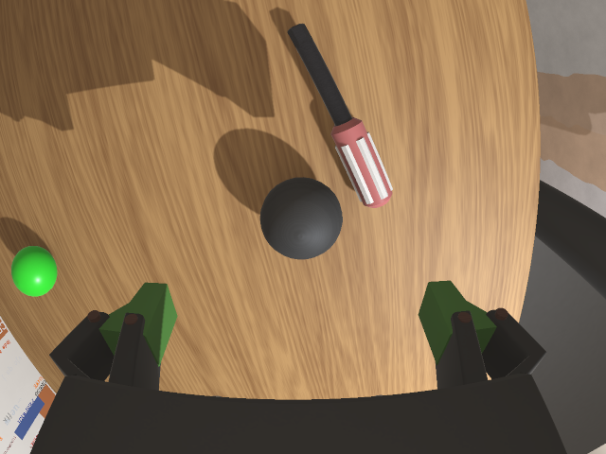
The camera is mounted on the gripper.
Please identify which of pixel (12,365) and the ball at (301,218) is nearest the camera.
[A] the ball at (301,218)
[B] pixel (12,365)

A

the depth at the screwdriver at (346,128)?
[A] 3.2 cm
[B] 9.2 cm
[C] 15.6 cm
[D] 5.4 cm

C

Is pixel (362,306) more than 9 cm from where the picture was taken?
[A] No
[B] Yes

B

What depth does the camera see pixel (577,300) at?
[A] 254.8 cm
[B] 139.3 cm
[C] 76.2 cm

B

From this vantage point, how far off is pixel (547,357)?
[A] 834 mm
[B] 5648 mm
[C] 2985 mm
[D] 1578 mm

D

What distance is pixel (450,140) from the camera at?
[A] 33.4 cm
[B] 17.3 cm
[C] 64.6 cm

B

